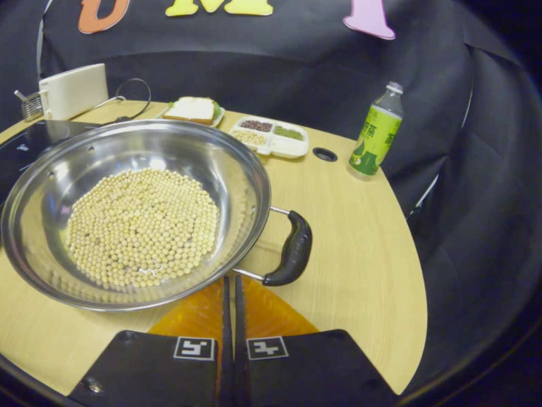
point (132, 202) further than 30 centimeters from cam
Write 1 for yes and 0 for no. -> 0
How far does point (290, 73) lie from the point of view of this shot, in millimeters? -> Depth: 565 millimeters.
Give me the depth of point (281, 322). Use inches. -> Approximately 4 inches.
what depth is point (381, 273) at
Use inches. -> The depth is 9 inches.
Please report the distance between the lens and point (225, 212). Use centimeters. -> 22 centimeters or so.
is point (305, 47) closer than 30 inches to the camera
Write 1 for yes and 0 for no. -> 1
